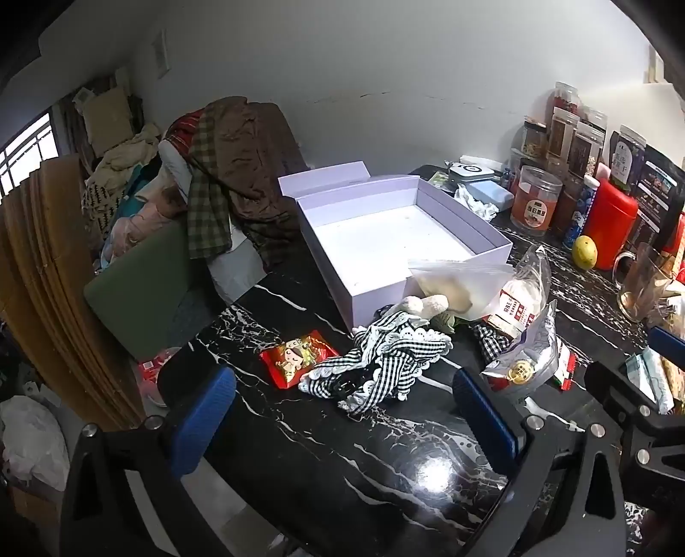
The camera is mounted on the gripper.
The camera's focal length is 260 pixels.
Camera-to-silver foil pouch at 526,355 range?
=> 16.9 centimetres
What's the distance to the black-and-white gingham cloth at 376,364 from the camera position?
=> 19.1 centimetres
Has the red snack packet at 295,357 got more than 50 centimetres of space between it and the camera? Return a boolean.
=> false
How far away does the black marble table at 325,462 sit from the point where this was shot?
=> 17.9 centimetres
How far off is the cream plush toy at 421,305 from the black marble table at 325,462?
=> 15.3 centimetres
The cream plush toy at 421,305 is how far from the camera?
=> 21.0 centimetres
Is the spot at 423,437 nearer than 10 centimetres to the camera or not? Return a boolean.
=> false
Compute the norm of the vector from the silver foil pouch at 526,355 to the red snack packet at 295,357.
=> 19.5 centimetres
